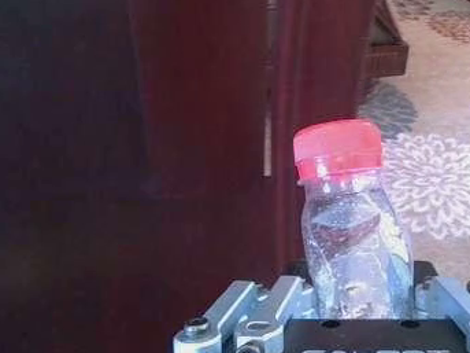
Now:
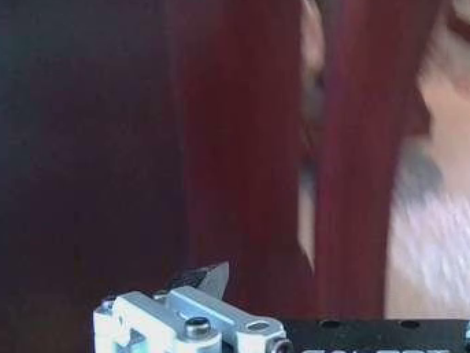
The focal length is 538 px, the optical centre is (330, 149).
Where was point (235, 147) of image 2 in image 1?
[195, 67]
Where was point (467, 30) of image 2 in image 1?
out of view
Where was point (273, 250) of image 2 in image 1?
[237, 181]
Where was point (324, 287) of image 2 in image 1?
[283, 201]
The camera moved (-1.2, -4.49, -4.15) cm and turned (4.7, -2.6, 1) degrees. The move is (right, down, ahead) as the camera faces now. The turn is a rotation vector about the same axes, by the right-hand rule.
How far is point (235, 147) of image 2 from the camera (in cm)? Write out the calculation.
Same point in image 1: (195, 67)
Lens distortion: small
Corrected for the turn = (195, 67) rotated by (-4.7, 2.6, -1) degrees = (221, 114)
Disparity in y = 114 - 147 = -33 px
Pixels from centre = 114 - 149 = -35 px
Depth = (focal length · move down - pixels from centre · move ahead) / disparity = (538 · (-4.49) - (-35) · (-4.15)) / (-33) = (-2415.62 - 145.25) / (-33) = -2560.87 / (-33) = 77.6 cm
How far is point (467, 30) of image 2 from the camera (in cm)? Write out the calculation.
Same point in image 1: out of view, so can't triangulate
Depth ≈ 216.8 cm
